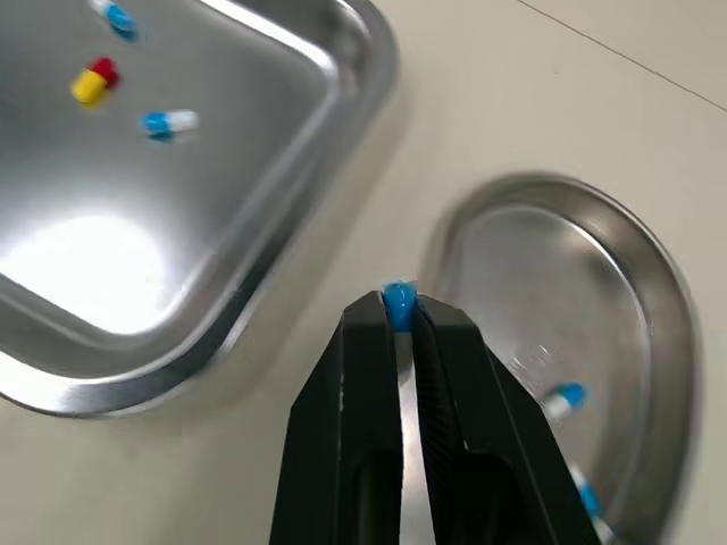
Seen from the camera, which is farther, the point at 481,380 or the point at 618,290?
the point at 618,290

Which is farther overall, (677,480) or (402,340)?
(677,480)

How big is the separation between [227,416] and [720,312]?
0.747ft

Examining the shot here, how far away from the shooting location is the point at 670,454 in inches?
6.30

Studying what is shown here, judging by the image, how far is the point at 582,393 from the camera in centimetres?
17.7

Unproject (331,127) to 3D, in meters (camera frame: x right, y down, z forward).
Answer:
(-0.014, -0.067, 0.199)

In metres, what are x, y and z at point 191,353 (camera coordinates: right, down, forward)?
(-0.053, 0.024, 0.138)

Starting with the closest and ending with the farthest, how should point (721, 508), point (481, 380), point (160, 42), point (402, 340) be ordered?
point (481, 380)
point (402, 340)
point (721, 508)
point (160, 42)

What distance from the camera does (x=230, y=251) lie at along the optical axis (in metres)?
0.174

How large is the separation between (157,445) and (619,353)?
0.185 metres

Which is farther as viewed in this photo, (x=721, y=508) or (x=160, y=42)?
(x=160, y=42)

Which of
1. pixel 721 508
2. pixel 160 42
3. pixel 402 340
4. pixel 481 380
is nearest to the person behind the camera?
pixel 481 380

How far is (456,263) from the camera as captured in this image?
17.4 cm

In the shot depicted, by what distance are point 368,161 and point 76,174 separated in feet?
0.392

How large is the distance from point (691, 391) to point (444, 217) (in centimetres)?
11.9

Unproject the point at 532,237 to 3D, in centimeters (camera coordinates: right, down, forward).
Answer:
(7.6, -1.7, 19.7)

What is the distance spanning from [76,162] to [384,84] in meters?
0.131

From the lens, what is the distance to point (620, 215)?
7.54 inches

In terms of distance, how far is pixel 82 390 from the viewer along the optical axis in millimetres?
130

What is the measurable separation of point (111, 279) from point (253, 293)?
0.060 metres

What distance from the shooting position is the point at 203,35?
0.689ft

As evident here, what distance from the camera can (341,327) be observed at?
0.078 meters

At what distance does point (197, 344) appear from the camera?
5.47 inches
